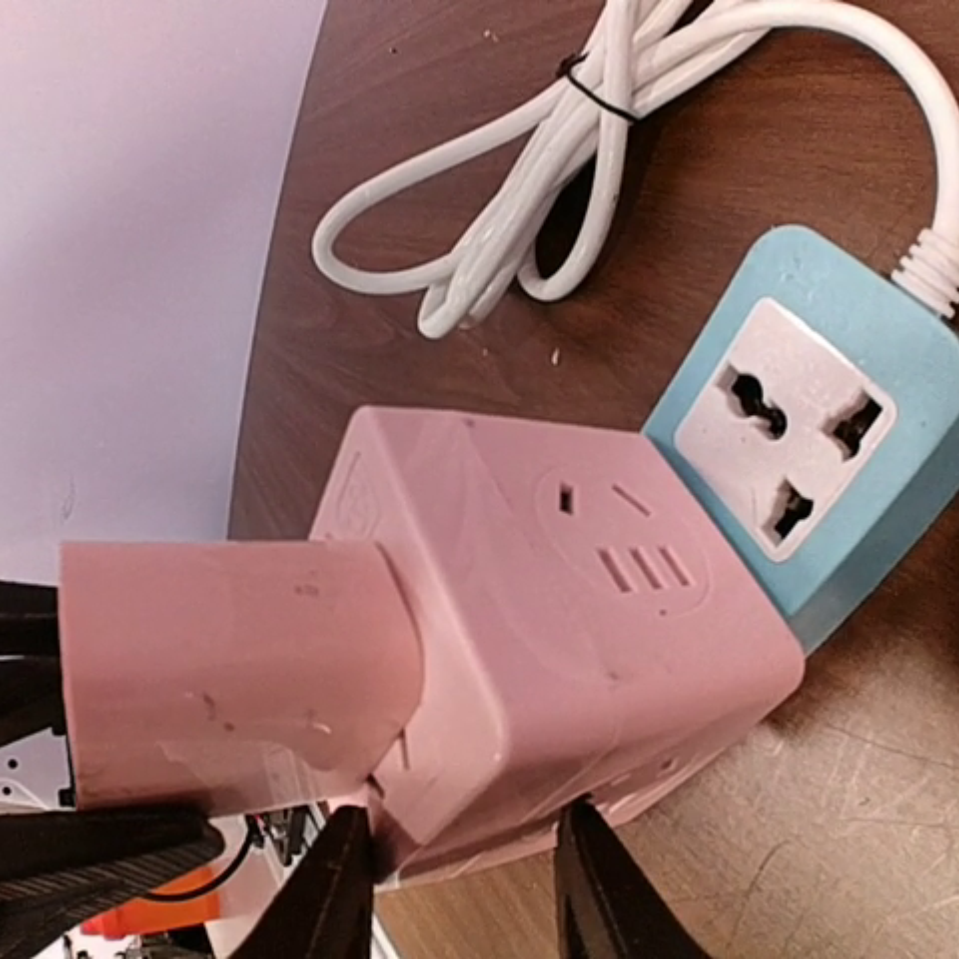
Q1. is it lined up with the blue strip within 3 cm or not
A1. no

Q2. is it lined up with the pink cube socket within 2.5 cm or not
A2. no

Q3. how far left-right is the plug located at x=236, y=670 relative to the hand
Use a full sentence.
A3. I need to move sideways to line up with the plug, and the move is 2.5 cm to the left.

